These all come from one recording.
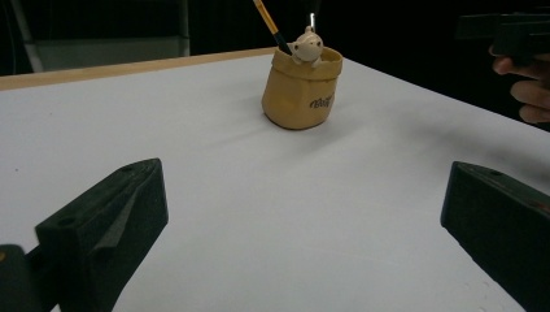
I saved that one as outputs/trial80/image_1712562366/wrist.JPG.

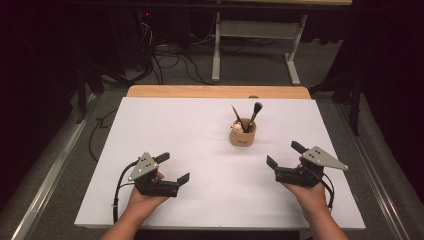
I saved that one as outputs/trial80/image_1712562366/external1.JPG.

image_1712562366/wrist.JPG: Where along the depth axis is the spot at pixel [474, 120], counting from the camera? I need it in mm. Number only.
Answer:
429
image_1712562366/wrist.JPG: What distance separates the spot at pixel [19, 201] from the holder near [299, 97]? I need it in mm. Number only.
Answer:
243
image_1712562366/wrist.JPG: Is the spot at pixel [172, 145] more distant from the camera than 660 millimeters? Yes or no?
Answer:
No
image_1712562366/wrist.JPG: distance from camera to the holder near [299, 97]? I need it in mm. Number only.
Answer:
297
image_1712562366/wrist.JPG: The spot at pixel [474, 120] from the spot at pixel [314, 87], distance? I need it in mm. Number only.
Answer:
297
